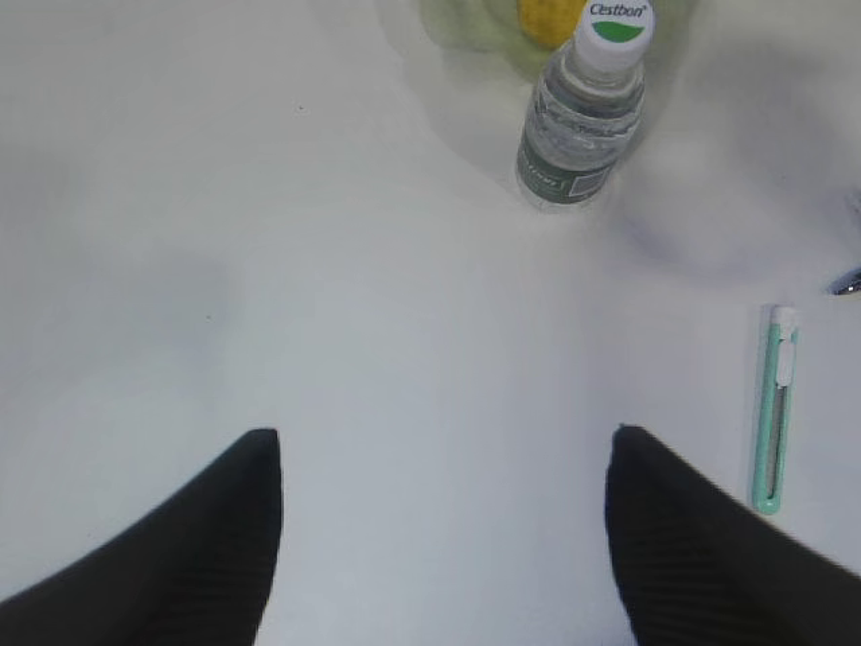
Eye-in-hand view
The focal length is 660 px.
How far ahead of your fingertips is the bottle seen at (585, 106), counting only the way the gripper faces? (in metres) 0.240 metres
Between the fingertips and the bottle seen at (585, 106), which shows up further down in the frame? the fingertips
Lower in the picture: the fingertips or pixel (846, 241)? the fingertips
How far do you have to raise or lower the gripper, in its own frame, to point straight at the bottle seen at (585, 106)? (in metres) up: 0.045 metres
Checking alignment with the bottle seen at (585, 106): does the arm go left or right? right
